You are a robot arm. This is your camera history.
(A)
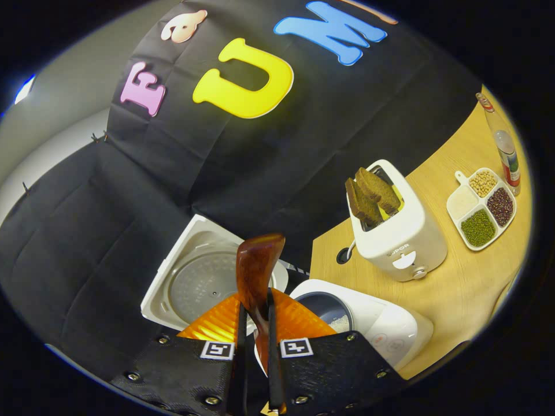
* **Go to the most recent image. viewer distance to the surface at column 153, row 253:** 66.0 cm
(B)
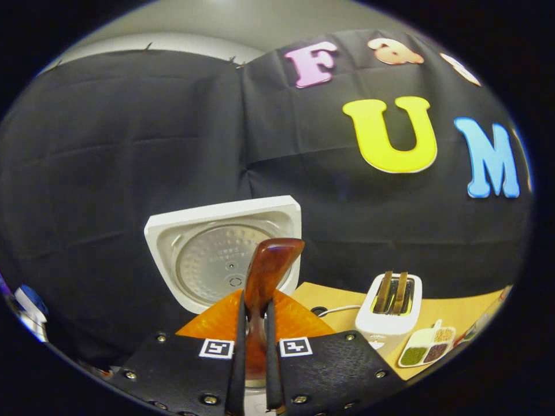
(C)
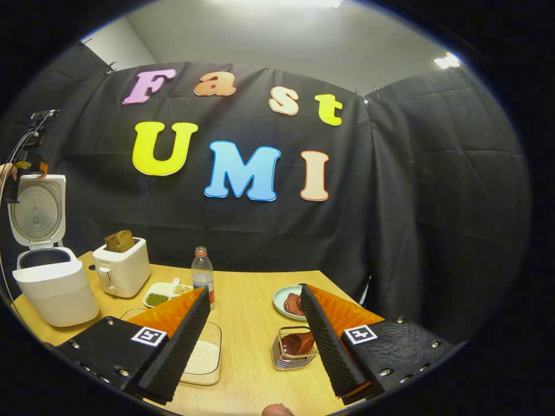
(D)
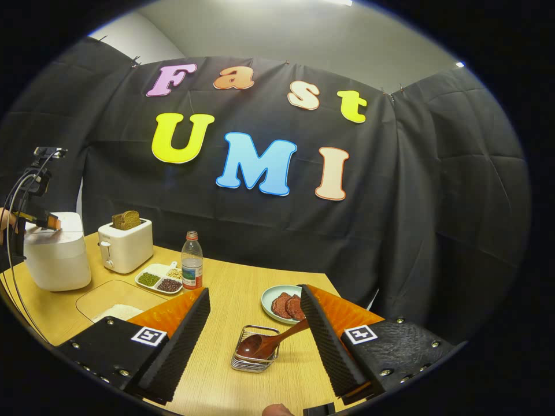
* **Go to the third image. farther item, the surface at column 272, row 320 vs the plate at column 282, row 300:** the plate at column 282, row 300
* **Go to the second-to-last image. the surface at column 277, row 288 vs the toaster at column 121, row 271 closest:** the toaster at column 121, row 271
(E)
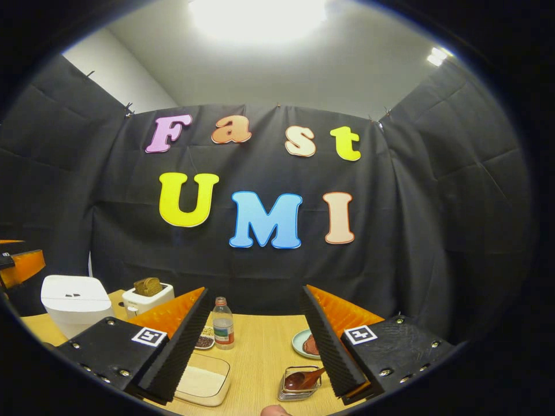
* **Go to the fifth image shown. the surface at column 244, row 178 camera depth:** 91.5 cm
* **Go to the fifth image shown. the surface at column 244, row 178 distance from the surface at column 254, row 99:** 208.8 cm
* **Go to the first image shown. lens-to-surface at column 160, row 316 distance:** 19.6 cm
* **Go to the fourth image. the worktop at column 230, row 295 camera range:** 49.7 cm
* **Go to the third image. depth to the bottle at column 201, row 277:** 40.7 cm
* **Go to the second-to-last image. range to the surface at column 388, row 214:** 90.2 cm
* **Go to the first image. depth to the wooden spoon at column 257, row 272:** 9.5 cm
